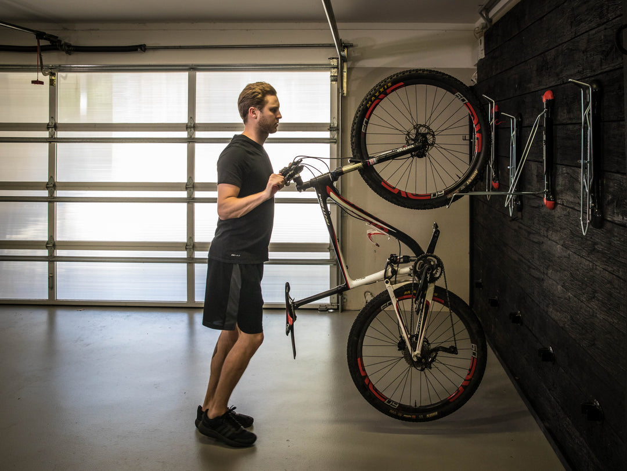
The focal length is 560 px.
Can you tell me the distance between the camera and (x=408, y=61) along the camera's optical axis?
504cm

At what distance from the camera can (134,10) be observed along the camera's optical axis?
4691 millimetres

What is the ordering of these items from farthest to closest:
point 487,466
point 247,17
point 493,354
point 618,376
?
point 247,17
point 493,354
point 487,466
point 618,376

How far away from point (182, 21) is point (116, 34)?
0.64 metres

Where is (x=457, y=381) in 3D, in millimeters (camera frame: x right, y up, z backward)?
(870, -886, -3398)

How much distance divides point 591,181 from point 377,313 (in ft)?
3.63

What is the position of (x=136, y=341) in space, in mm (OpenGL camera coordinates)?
(-1324, -791, -4203)

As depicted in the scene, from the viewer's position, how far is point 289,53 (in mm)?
5016

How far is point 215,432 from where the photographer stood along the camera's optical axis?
265cm

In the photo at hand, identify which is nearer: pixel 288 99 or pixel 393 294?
pixel 393 294

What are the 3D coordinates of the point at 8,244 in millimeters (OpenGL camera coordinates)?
(-2888, -82, -5312)

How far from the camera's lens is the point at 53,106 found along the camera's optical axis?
17.0ft

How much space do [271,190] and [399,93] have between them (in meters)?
2.96

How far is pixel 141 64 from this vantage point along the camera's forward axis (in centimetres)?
509

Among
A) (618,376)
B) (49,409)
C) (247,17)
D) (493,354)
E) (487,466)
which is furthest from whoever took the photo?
(247,17)

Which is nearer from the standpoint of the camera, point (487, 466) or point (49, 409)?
point (487, 466)

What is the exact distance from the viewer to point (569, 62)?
2426 millimetres

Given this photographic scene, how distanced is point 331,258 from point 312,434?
2.53 m

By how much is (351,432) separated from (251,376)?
937 mm

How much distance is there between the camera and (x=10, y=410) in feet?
9.84

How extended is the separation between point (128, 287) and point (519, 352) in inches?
140

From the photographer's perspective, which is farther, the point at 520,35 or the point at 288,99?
the point at 288,99

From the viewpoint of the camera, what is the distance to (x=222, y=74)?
5.09m
